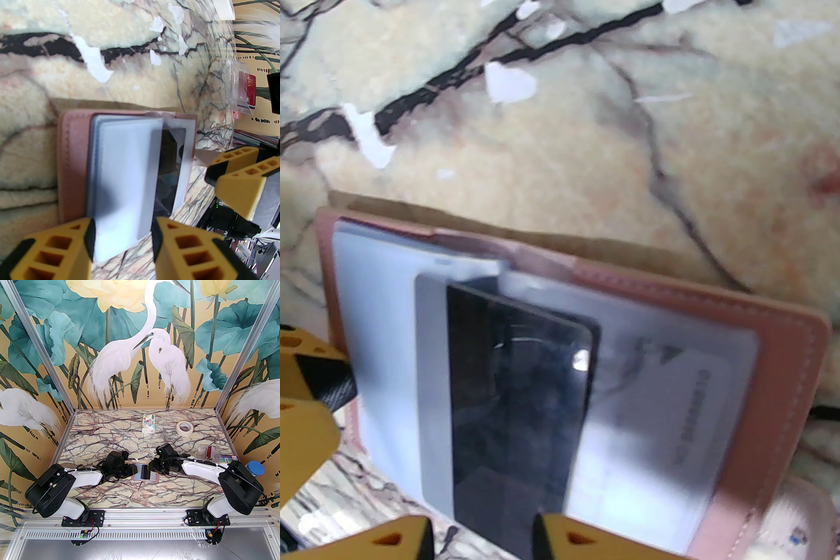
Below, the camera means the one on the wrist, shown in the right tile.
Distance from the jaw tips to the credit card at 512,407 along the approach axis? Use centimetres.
3.3
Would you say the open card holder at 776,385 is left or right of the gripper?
right
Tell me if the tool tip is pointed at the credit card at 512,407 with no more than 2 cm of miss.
Yes
